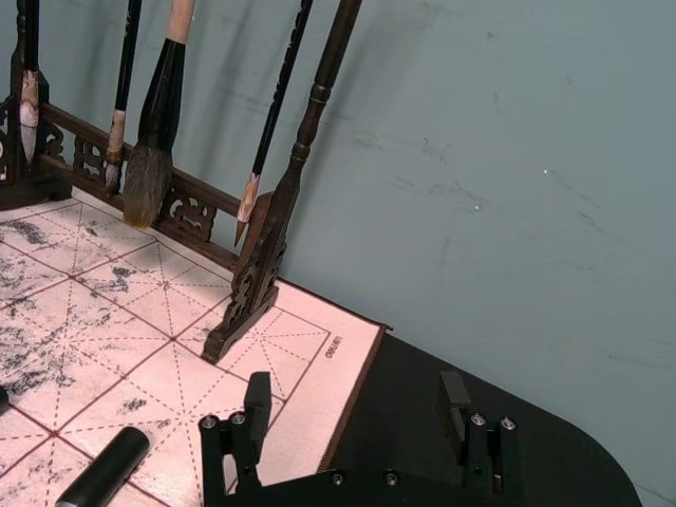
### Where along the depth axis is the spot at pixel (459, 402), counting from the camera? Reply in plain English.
From the lens, the spot at pixel (459, 402) is about 5.8 in away.

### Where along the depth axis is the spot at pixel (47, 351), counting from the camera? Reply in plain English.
From the lens, the spot at pixel (47, 351) is about 10.6 in away.

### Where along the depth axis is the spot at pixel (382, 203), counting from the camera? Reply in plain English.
From the lens, the spot at pixel (382, 203) is about 15.6 in away.

